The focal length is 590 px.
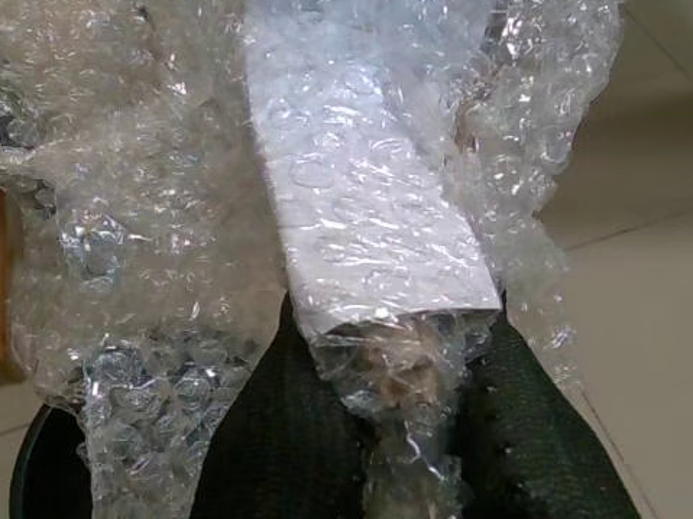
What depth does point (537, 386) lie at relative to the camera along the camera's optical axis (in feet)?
0.210

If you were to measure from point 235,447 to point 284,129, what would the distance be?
0.147 ft

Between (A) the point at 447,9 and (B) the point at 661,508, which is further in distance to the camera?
(B) the point at 661,508

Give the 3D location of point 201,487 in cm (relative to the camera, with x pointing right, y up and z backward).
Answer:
(-1.5, -2.4, -6.1)

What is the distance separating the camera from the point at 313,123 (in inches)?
3.35

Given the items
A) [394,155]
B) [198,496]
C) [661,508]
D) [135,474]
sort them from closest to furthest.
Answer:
[198,496]
[394,155]
[135,474]
[661,508]

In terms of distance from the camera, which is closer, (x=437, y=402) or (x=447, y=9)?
(x=437, y=402)

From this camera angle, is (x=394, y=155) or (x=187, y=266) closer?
(x=394, y=155)

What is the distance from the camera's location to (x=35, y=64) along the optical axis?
13.6 cm

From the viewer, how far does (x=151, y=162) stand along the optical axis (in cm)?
12.3

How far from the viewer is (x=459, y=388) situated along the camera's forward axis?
66 millimetres

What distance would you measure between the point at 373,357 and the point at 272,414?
12mm

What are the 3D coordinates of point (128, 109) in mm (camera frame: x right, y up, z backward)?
(-48, 33, -129)

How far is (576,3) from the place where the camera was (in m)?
0.123

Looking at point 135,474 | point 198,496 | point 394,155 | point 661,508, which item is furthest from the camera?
point 661,508

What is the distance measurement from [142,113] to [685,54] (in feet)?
3.615

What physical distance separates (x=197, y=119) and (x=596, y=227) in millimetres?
812

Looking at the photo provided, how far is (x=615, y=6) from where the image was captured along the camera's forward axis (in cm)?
12.9

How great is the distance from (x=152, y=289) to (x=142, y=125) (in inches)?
1.43

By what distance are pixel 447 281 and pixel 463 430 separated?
0.017 metres

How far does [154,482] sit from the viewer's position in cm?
10.6

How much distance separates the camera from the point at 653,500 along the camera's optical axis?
0.647 metres

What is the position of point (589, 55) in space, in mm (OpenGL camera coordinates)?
(53, 44, -126)
